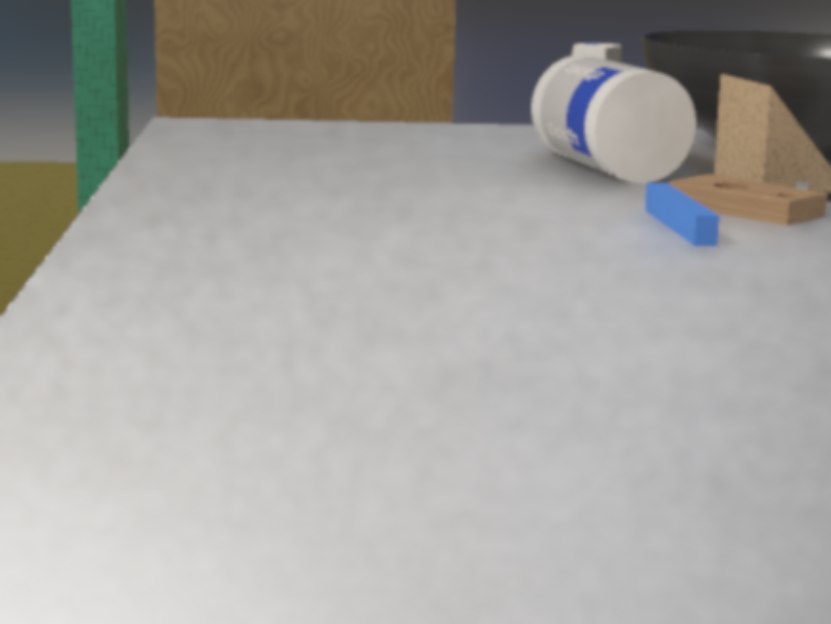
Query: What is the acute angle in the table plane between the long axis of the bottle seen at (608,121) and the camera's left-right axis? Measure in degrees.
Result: Approximately 72 degrees
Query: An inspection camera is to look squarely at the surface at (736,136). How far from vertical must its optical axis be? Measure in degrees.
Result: Approximately 90 degrees
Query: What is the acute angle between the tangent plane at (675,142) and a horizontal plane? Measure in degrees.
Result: Approximately 90 degrees
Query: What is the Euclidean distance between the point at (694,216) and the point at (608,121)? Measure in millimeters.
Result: Approximately 178 millimeters
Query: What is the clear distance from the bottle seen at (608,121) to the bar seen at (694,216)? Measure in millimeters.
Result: Approximately 84 millimeters
